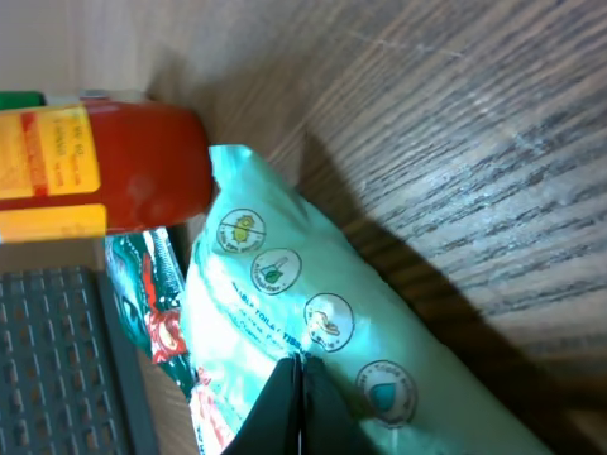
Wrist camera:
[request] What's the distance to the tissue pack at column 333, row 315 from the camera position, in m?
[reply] 0.090 m.
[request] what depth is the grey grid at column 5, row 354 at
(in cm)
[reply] 49.6 cm.
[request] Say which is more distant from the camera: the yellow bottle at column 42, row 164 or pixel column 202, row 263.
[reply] The yellow bottle at column 42, row 164.
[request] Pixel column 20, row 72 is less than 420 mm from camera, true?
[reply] Nope.
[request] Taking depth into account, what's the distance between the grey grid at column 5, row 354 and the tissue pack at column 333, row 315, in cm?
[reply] 56.5 cm.
